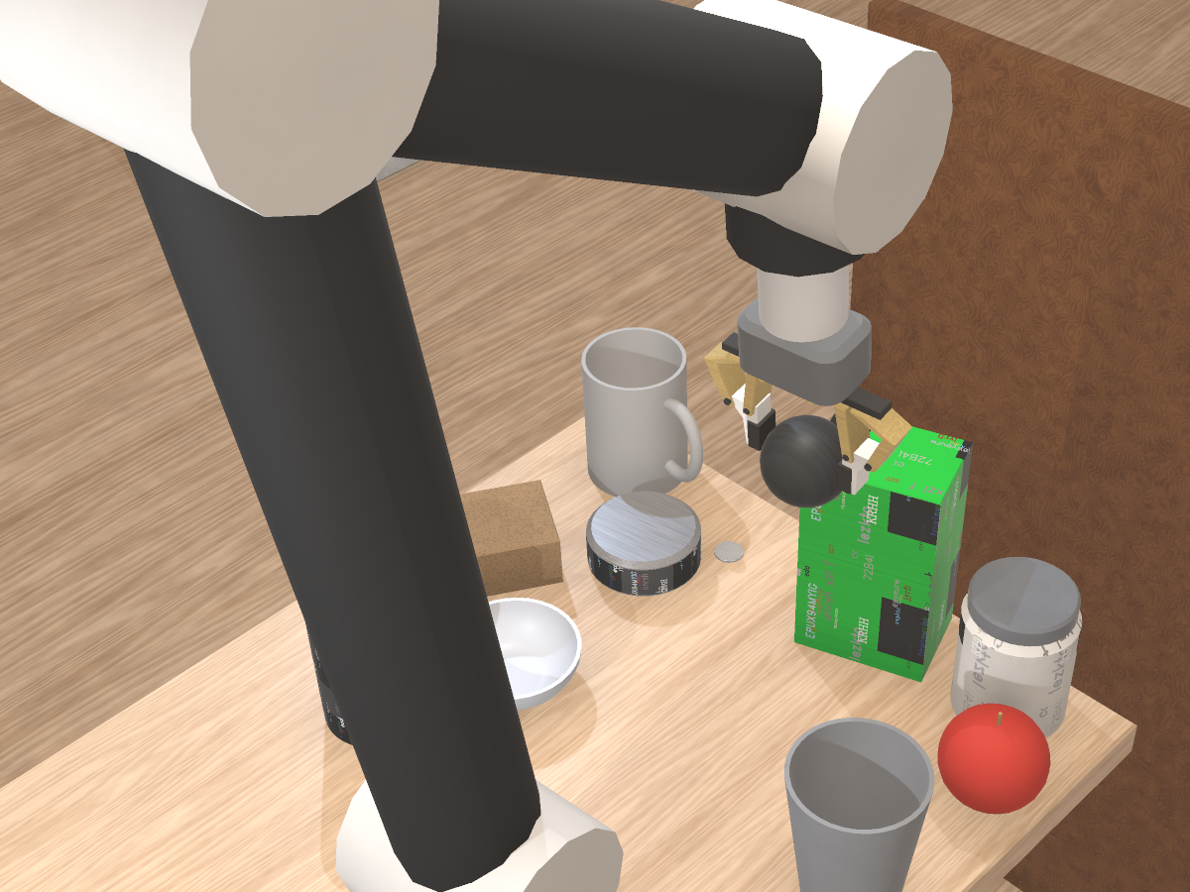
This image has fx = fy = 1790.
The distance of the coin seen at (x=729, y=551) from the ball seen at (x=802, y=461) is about 28.7 centimeters.
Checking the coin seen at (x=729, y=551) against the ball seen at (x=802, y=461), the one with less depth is the ball.
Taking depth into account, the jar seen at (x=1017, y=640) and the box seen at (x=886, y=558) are 10.4 centimeters apart.
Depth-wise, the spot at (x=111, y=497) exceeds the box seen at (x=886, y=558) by 137.7 centimeters.
